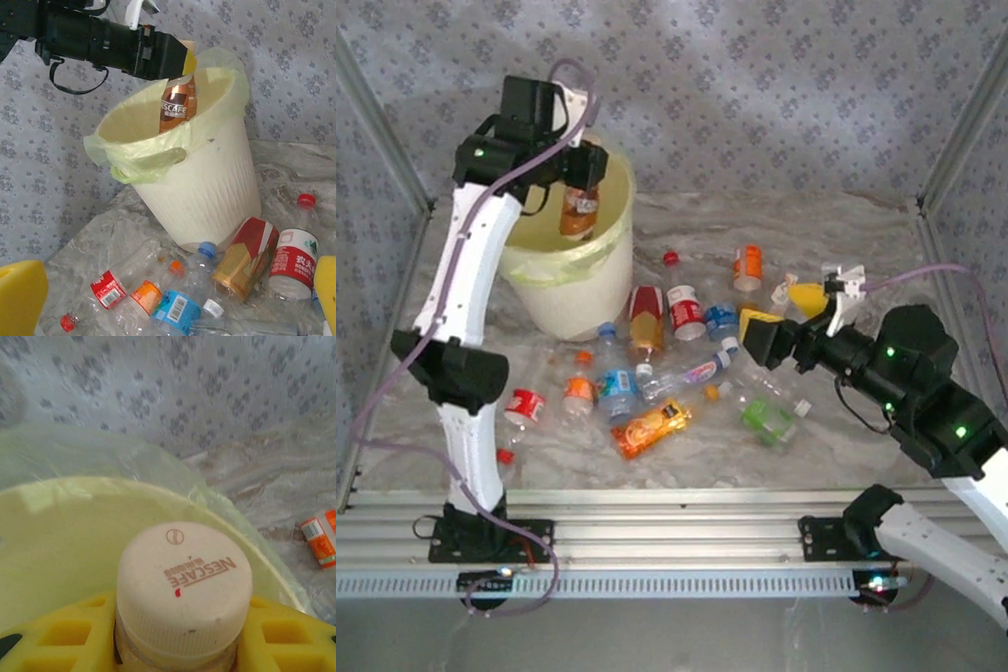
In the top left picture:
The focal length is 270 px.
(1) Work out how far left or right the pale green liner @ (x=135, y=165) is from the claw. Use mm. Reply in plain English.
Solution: 63 millimeters left to line up with the pale green liner @ (x=135, y=165).
